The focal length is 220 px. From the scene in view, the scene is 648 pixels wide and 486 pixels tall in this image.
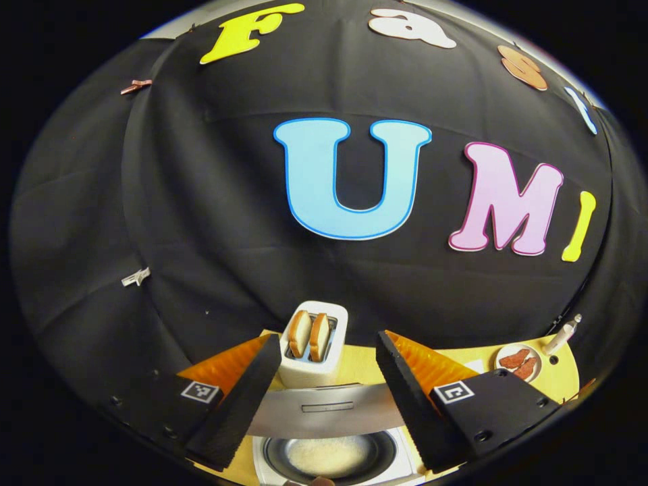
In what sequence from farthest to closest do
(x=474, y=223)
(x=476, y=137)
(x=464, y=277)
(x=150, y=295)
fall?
(x=150, y=295), (x=464, y=277), (x=474, y=223), (x=476, y=137)

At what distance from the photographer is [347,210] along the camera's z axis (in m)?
0.455

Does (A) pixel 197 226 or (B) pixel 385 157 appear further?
(A) pixel 197 226

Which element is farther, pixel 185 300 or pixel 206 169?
pixel 185 300

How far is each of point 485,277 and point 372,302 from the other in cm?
32.7

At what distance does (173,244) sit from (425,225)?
672 millimetres

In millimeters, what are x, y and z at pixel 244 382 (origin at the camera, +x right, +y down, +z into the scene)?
(-41, 80, 83)

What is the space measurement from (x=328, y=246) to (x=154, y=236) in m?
0.518

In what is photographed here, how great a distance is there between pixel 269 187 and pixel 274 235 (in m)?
0.129

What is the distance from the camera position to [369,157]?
40.4 cm

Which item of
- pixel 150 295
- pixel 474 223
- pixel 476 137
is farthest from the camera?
pixel 150 295

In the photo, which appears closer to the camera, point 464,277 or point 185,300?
point 464,277

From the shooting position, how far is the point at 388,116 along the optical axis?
35.7 cm

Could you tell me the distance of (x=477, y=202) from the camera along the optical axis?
15.41 inches

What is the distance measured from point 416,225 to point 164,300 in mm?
798

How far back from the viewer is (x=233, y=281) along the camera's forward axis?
22.57 inches

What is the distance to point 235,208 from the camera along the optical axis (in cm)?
48.5

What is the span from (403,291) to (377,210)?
24.6 cm

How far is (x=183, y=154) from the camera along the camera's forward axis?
430 mm

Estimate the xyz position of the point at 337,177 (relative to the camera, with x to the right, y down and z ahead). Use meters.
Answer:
(0.029, -0.155, 0.433)

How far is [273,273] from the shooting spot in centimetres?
54.2

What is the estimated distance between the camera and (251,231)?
50.5cm

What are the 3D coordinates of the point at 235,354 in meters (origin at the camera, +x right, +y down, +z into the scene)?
(-0.057, 0.080, 0.112)
